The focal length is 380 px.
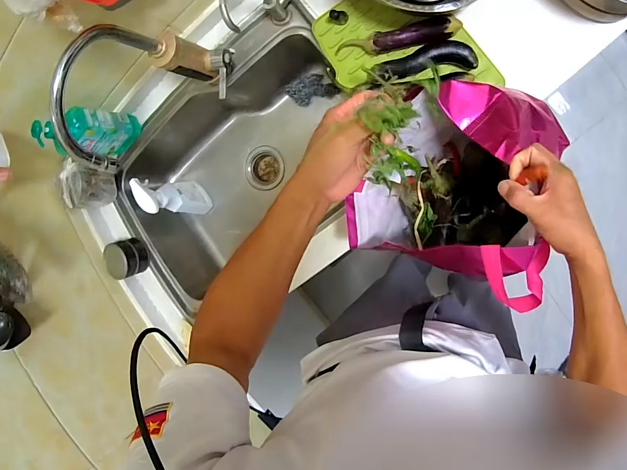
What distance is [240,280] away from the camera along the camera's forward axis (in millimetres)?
419

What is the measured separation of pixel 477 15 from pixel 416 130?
0.27 meters

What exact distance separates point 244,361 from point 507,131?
40.3cm

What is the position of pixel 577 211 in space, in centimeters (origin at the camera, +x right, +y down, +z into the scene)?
(26.8, -1.5, 32.0)

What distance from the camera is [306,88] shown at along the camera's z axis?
0.84 metres

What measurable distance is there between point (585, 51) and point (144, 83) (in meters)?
0.89

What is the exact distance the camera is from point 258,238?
0.43 metres

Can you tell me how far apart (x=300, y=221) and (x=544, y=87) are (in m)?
0.48

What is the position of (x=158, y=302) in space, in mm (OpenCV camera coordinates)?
(-367, 169, 834)

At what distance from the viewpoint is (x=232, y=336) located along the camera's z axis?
398mm

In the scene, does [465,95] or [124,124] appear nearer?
[465,95]

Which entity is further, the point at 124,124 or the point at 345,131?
the point at 124,124

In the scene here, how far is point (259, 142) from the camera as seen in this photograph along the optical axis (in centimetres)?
94.7

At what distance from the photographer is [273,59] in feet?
2.60

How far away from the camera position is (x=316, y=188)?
0.41 m

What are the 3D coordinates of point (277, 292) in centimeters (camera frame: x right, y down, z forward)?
(-4.3, 6.6, 43.4)

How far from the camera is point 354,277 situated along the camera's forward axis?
154.7 centimetres

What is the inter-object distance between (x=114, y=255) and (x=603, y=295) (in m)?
0.86

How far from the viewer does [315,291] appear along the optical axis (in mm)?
1550

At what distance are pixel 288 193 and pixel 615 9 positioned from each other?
678 mm
